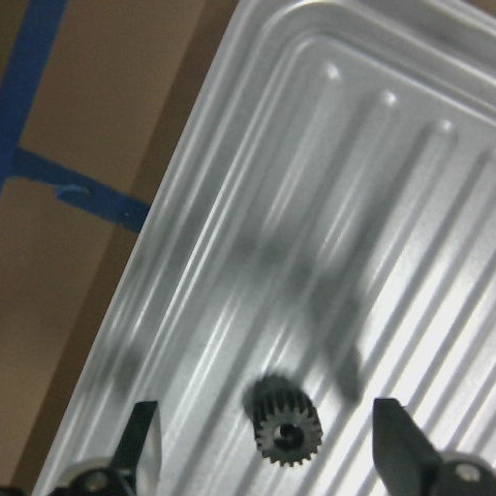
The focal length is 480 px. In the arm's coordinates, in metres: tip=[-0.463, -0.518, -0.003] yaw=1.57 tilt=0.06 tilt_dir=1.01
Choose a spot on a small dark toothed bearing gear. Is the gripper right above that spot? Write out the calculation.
Small dark toothed bearing gear: pixel (285, 421)
Where the gripper would land: (264, 421)
Gap right in the image: about 0.005 m
Gap up in the image: about 0.005 m
Image right, in the arm's axes = (cos(yaw), sin(yaw)) = (cos(1.57), sin(1.57)) = (0.001, 1.000)
Image up, in the arm's axes = (-sin(yaw), cos(yaw)) = (-1.000, 0.001)
Move = gap right * image right + gap up * image up = 0.005 * (0.001, 1.000) + 0.005 * (-1.000, 0.001) = (-0.005, 0.005) m
Goal = tip + move = (-0.463, -0.518) + (-0.005, 0.005) = (-0.468, -0.513) m
Length of the move = sqrt((-0.005)^2 + 0.005^2) = 0.007 m
Lined up (within 0.02 m)? 0.007 < 0.02, so yes
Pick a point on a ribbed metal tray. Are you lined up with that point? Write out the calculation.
Ribbed metal tray: pixel (347, 240)
Where the gripper would land: (264, 421)
Gap right in the image: about 0.026 m
Gap up in the image: about 0.060 m
Image right, in the arm's axes = (cos(yaw), sin(yaw)) = (cos(1.57), sin(1.57)) = (0.001, 1.000)
Image up, in the arm's axes = (-sin(yaw), cos(yaw)) = (-1.000, 0.001)
Move = gap right * image right + gap up * image up = 0.026 * (0.001, 1.000) + 0.060 * (-1.000, 0.001) = (-0.060, 0.026) m
Goal = tip + move = (-0.463, -0.518) + (-0.060, 0.026) = (-0.523, -0.492) m
Length of the move = sqrt((-0.060)^2 + 0.026^2) = 0.065 m
Lined up (within 0.02 m)? 0.065 >= 0.02, so no
